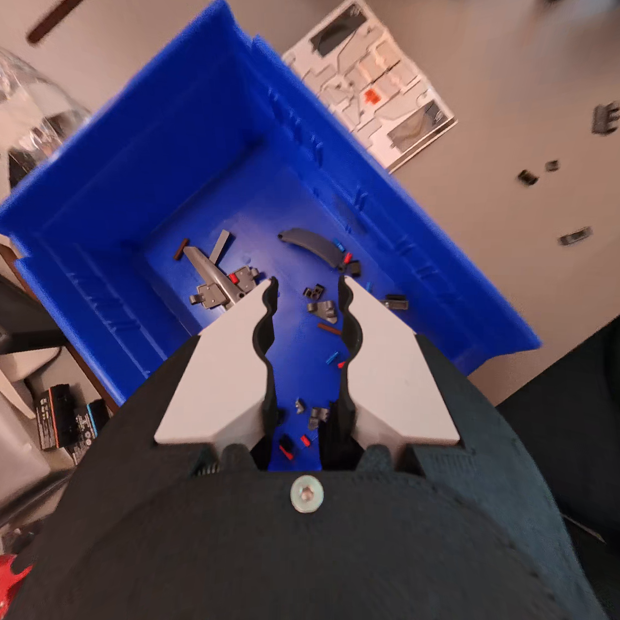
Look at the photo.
how far behind the surface at x=490, y=541, depth-wise, is the curved dark panel at x=310, y=244?
About 19.4 centimeters

nearer the camera? the surface at x=487, y=342 or the small grey bracket at x=323, y=309
The surface at x=487, y=342

Identify whichever of the surface at x=434, y=569 and the surface at x=599, y=281 lies farther from the camera.
The surface at x=599, y=281

